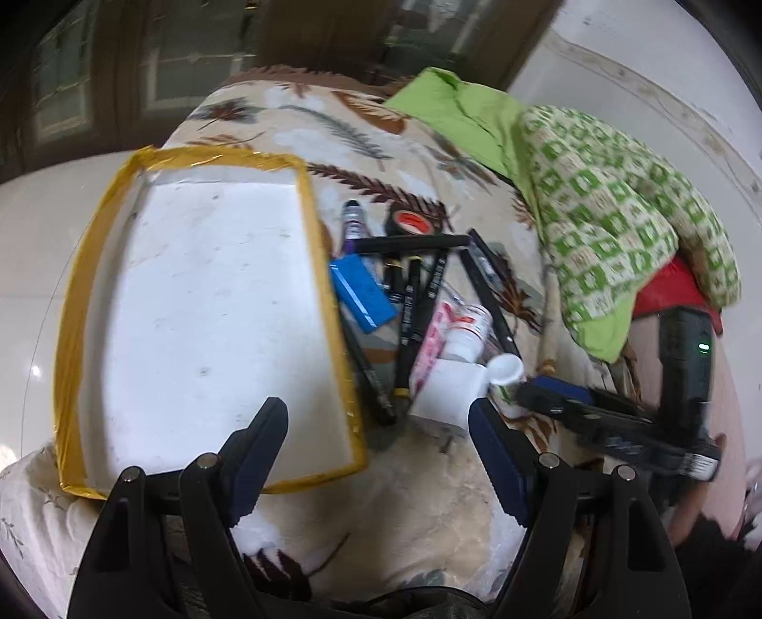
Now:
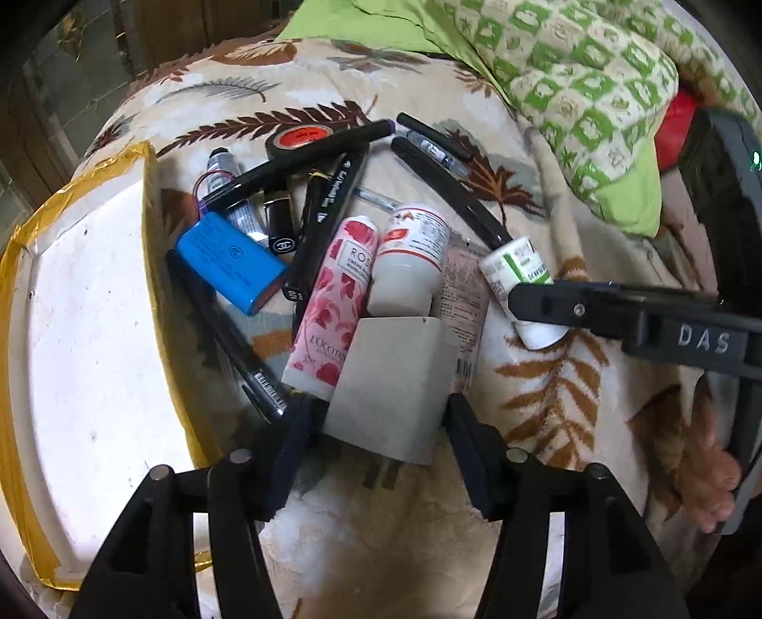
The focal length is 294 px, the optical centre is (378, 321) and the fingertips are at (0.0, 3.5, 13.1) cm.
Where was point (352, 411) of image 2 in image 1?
[432, 407]
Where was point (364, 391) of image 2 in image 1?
[442, 396]
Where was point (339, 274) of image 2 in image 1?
[439, 333]
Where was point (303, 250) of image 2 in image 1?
[418, 310]
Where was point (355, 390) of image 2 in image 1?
[436, 397]
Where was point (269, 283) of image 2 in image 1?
[386, 319]
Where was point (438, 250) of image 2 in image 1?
[485, 337]
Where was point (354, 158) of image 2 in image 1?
[444, 257]
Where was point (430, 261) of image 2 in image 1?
[481, 342]
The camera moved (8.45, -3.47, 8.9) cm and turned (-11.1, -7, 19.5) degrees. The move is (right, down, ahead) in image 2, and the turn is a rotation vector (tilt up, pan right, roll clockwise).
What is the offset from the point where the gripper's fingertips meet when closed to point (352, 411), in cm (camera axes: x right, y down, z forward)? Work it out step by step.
In image 1: (432, 407)
Lens distortion: small
Without the rotation = (432, 407) rotated by (11.1, 7, -19.5) degrees = (484, 322)
Disparity in x = 484 − 352 = 132 px
Pixels from centre = 484 − 378 = 106 px
Depth = (focal length × move right − pixels from centre × move ahead) ÷ disparity = (294 × 8.45 − 106 × 8.9) ÷ 132 = (2484.3 − 943.4) ÷ 132 = 1540.9 ÷ 132 = 11.7 cm
Right of the camera = (x − centre x) × depth ÷ focal length = (352 − 378) × 11.7 ÷ 294 = -1.0 cm
Down from the camera = (y − centre y) × depth ÷ focal length = (411 − 321) × 11.7 ÷ 294 = 3.6 cm
From the fingertips = (right, down, depth) − fingertips = (-1.0, 3.6, 11.7) − (0.0, 3.5, 13.1) = (-1.0, 0.1, -1.4) cm
Between the fingers? yes
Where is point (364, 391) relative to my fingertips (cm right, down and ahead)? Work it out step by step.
In image 1: (442, 396)
Lens distortion: small
Without the rotation = (442, 396) rotated by (11.1, 7, -19.5) degrees = (491, 308)
Disparity in x = 491 − 364 = 127 px
Pixels from centre = 491 − 378 = 113 px
Depth = (focal length × move right − pixels from centre × move ahead) ÷ disparity = (294 × 8.45 − 113 × 8.9) ÷ 127 = (2484.3 − 1005.7) ÷ 127 = 1478.6 ÷ 127 = 11.6 cm
Right of the camera = (x − centre x) × depth ÷ focal length = (364 − 378) × 11.6 ÷ 294 = -0.6 cm
Down from the camera = (y − centre y) × depth ÷ focal length = (391 − 321) × 11.6 ÷ 294 = 2.8 cm
From the fingertips = (right, down, depth) − fingertips = (-0.6, 2.8, 11.6) − (0.0, 3.5, 13.1) = (-0.6, -0.7, -1.5) cm
Between the fingers? maybe
